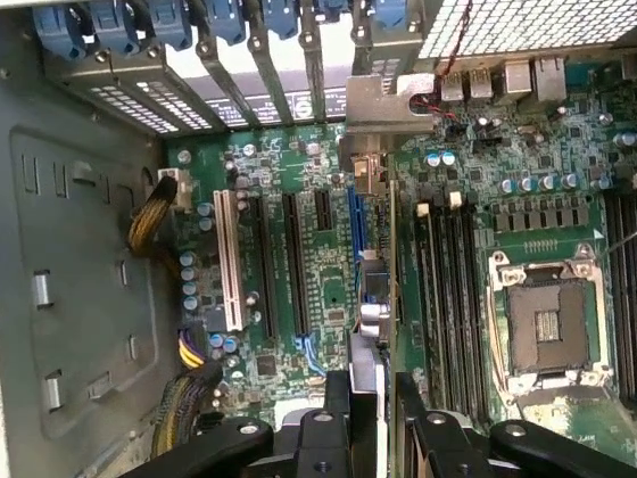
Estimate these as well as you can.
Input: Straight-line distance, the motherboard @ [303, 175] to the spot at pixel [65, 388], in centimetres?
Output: Around 17.2 centimetres.
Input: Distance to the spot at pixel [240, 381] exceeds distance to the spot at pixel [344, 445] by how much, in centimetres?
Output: About 19.3 centimetres further away.
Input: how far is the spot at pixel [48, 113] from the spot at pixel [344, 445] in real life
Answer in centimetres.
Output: ~17.2 centimetres
